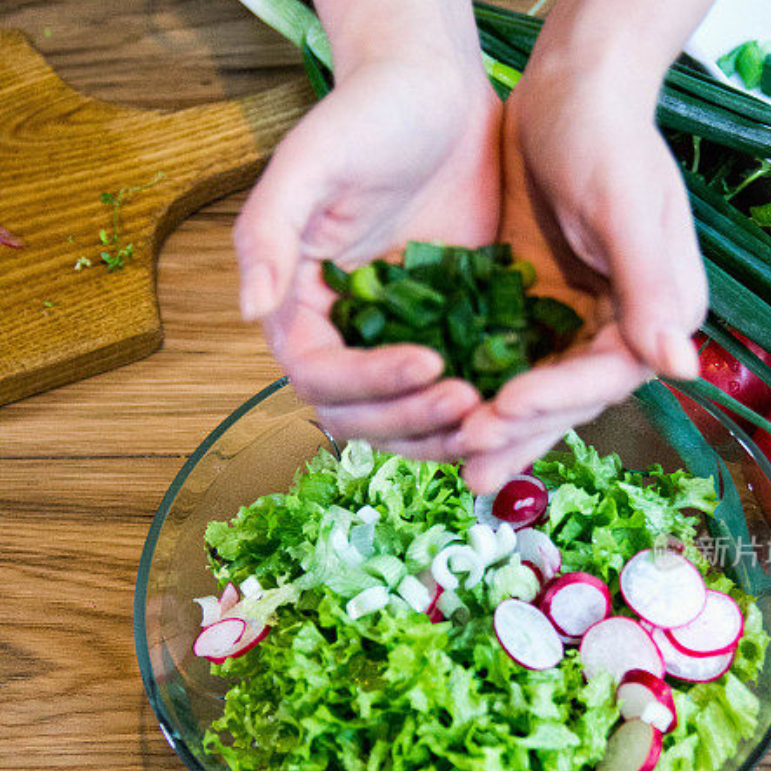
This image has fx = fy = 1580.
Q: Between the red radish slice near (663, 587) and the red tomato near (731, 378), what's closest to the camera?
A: the red radish slice
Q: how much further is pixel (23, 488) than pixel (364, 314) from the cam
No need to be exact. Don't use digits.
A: eighteen centimetres
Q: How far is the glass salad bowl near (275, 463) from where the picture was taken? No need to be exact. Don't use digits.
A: sixty-three centimetres
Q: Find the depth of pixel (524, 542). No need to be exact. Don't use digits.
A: fifty-nine centimetres
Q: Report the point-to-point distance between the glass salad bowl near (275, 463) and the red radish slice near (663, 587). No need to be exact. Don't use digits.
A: seventeen centimetres
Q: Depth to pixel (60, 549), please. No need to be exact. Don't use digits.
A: sixty-six centimetres
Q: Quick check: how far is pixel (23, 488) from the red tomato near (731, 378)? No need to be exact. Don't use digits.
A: thirty-one centimetres
